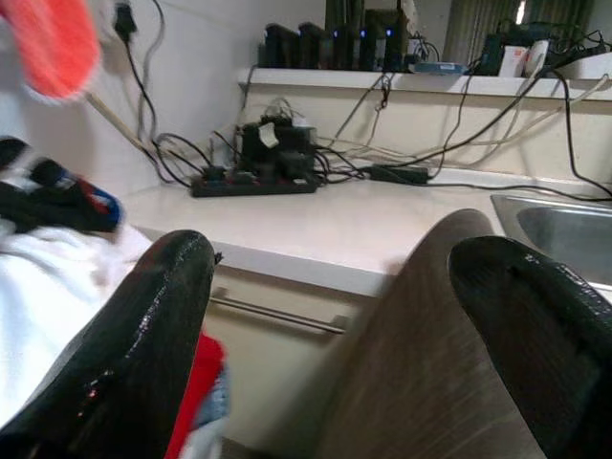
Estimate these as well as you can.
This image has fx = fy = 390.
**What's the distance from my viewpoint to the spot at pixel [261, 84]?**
0.972 m

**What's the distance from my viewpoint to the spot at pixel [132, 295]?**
0.067 m

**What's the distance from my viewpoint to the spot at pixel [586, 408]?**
0.061 m

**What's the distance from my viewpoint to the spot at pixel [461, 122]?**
0.841 m

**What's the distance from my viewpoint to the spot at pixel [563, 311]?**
0.065 m

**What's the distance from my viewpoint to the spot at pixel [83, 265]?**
0.269 m

